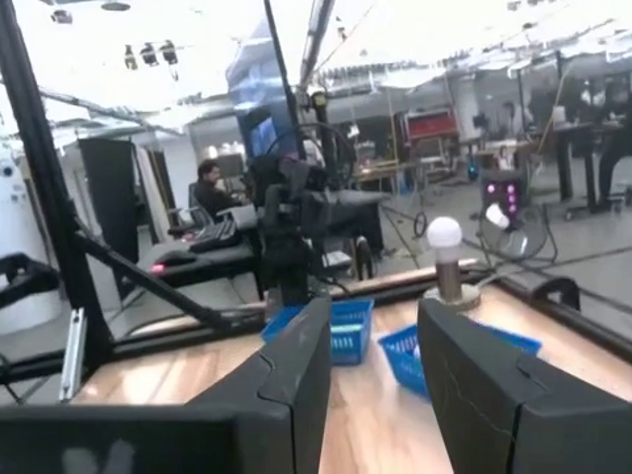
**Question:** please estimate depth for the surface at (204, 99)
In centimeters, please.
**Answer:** Approx. 414.9 cm

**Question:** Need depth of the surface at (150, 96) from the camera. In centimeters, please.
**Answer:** Approx. 414.1 cm

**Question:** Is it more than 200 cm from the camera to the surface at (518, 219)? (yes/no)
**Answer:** Yes

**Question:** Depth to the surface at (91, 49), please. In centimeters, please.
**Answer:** Approx. 403.5 cm

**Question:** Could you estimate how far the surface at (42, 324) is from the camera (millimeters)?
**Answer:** Approx. 3668 mm

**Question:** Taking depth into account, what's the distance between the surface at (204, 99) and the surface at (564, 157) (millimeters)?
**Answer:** Approx. 3464 mm

